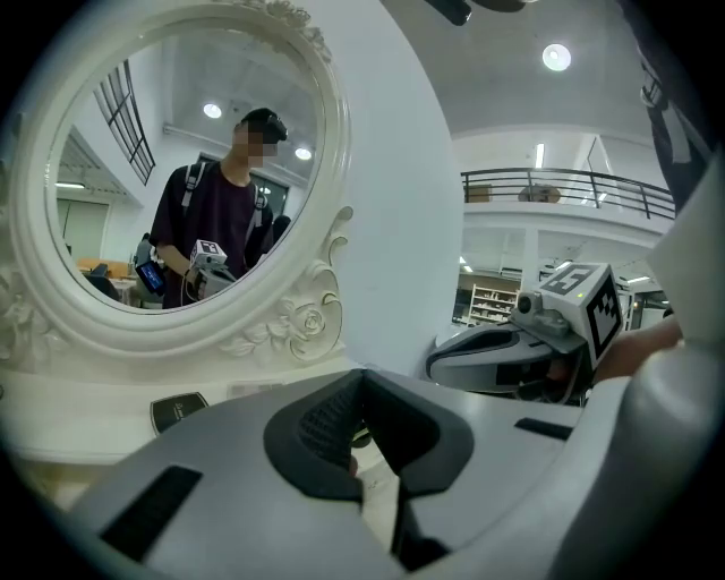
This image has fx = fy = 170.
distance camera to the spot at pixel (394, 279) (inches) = 22.6
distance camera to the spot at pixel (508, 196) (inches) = 102.1
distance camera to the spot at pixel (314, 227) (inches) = 11.0
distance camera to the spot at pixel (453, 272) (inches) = 51.1
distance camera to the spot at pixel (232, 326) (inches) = 7.9
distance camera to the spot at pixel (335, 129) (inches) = 10.6
